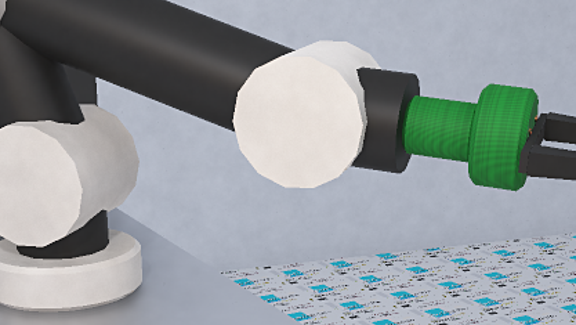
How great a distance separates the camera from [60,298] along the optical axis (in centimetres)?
82.6

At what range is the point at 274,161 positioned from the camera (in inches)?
30.37

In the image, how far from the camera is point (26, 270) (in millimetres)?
825

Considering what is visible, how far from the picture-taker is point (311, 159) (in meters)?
0.76

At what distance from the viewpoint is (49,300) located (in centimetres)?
82.5

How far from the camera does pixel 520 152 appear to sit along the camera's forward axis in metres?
0.73
